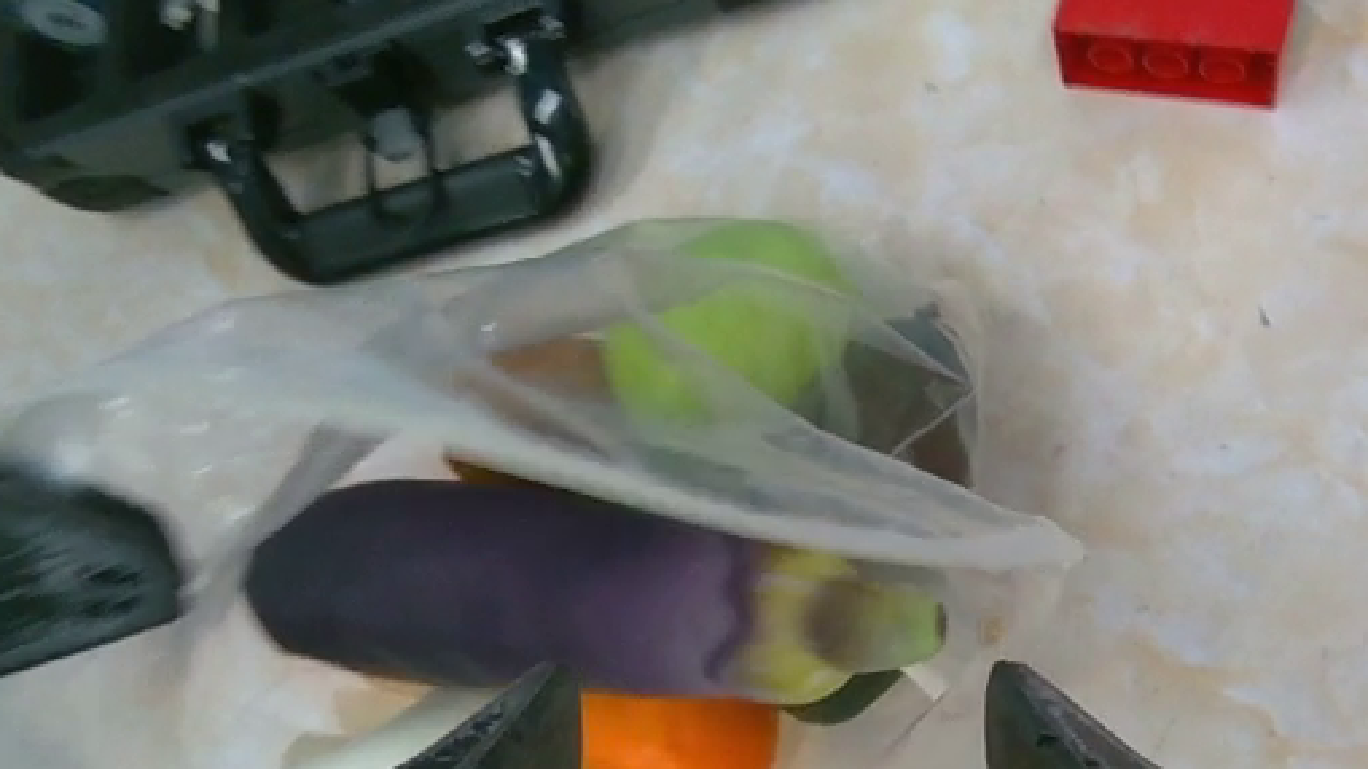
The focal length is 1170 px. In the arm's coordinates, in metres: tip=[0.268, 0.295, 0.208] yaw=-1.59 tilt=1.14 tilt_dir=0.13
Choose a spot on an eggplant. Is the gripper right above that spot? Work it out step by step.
Eggplant: at (431, 582)
Spot straight below the gripper: (1004, 758)
Gap right in the image ≈ -0.105 m
Gap up in the image ≈ 0.033 m
Image right, in the arm's axes = (cos(yaw), sin(yaw)) = (cos(-1.59), sin(-1.59)) = (-0.019, -1.000)
Image up, in the arm's axes = (-sin(yaw), cos(yaw)) = (1.000, -0.019)
Move = gap right * image right + gap up * image up = -0.105 * (-0.019, -1.000) + 0.033 * (1.000, -0.019) = (0.035, 0.104) m
New position = tip + move = (0.268, 0.295) + (0.035, 0.104) = (0.303, 0.399) m
Length of the move = sqrt(0.035^2 + 0.104^2) = 0.110 m
Lined up (within 0.02 m)? 0.110 >= 0.02, so no
